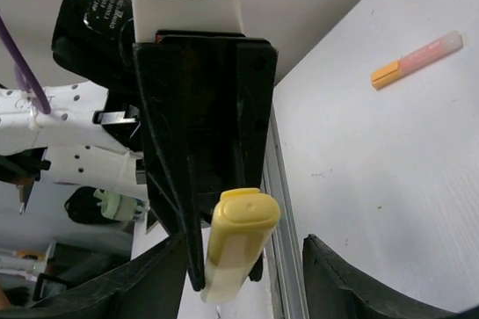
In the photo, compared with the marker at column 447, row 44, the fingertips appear lower.
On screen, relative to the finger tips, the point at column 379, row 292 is lower.
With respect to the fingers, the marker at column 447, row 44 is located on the right.
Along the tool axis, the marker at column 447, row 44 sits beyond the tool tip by 0.33 metres.
